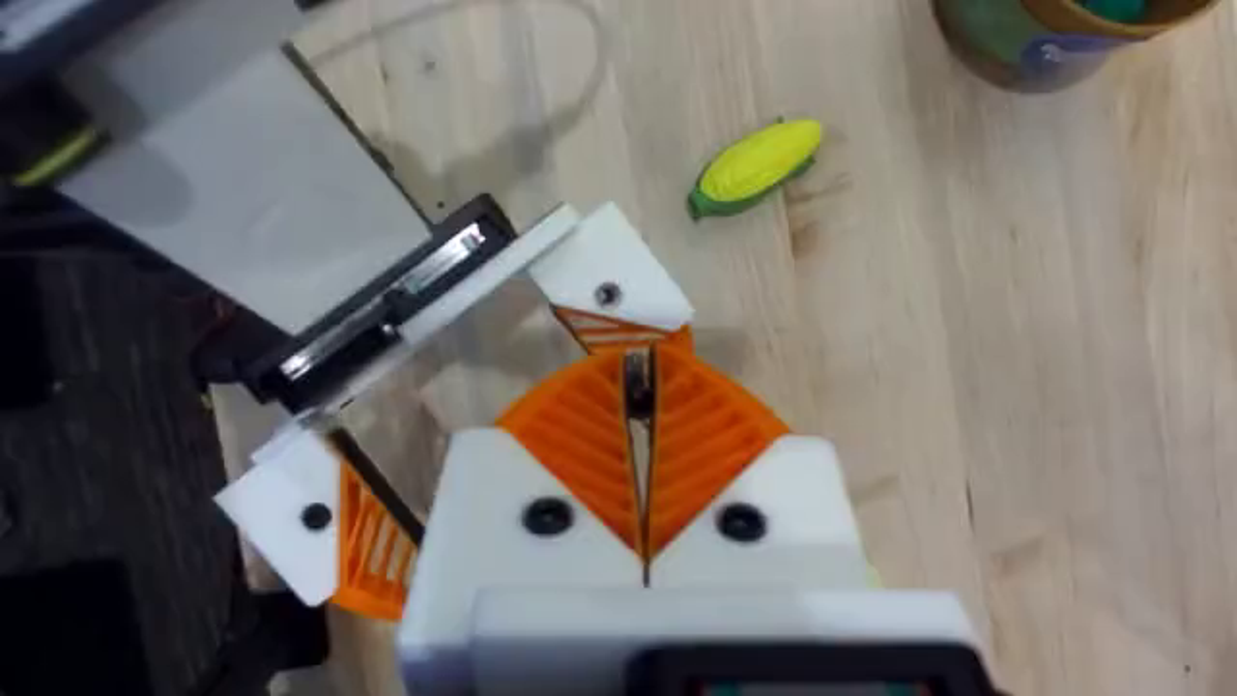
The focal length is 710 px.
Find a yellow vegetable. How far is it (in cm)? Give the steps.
Position in the image: (758, 163)
Endpoints: (687, 206), (819, 130)
Size in the image = √((819 - 687)² + (206 - 130)²) = 152 px
True size ≈ 9.0 cm
Distance = focal length · true size / size in the image = 710 · 9.0 / 152 = 42.0 cm
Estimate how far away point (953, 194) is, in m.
0.453
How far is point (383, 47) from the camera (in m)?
0.418
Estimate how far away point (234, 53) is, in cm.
14.7
